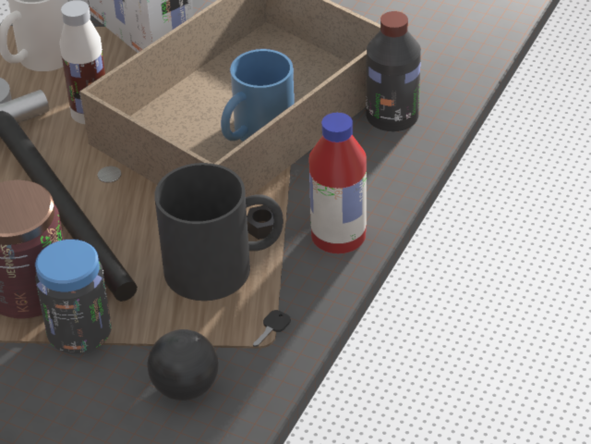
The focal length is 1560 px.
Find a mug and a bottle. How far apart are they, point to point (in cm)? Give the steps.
Mug: pixel (258, 92), depth ~ 167.7 cm
Bottle: pixel (338, 187), depth ~ 154.9 cm
Offset across the image ~ 13.4 cm
Depth offset = 167.7 - 154.9 = 12.8 cm
Straight-line distance = sqrt(offset across the image**2 + depth offset**2) = sqrt(13.4**2 + 12.8**2) = 18.5 cm
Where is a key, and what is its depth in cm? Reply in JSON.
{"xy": [273, 325], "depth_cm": 153.3}
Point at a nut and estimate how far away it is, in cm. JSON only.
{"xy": [257, 217], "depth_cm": 164.1}
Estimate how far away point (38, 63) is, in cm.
183.8
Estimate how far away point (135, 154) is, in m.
1.690
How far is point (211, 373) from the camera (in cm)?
144.5
